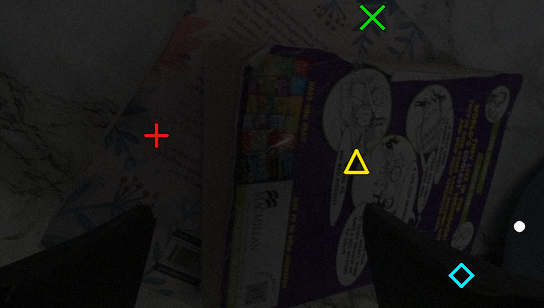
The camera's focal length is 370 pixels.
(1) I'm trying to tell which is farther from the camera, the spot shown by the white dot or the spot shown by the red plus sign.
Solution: the spot shown by the white dot
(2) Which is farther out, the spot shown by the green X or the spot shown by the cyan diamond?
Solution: the spot shown by the green X
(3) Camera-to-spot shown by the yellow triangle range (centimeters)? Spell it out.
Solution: eighteen centimetres
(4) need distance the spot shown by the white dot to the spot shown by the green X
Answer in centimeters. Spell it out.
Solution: twenty centimetres
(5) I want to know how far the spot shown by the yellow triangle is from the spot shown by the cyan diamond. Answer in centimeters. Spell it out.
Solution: eleven centimetres
